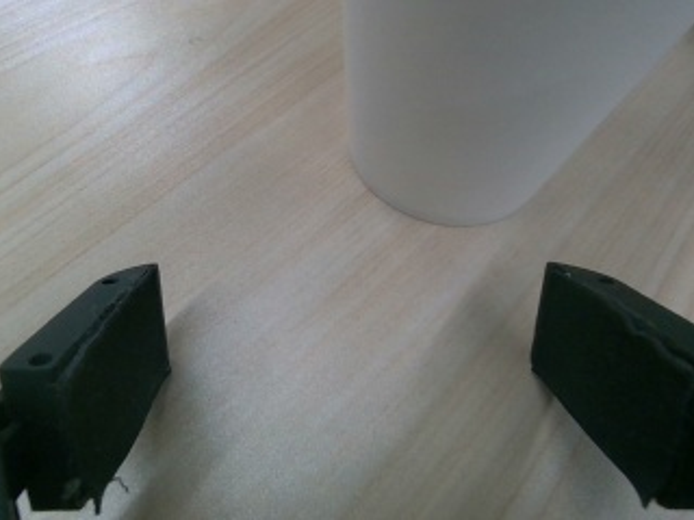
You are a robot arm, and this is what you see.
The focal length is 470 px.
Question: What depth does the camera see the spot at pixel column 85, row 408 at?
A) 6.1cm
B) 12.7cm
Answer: A)

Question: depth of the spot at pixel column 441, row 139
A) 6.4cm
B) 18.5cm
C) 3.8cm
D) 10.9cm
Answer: D)

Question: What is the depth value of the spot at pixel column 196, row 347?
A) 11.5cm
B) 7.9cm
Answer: A)

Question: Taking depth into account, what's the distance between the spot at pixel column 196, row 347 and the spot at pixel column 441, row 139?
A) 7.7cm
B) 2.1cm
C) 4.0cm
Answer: A)

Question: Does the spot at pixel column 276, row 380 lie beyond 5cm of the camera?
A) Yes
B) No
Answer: A)

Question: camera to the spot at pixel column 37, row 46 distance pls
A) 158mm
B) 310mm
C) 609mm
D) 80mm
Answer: A)

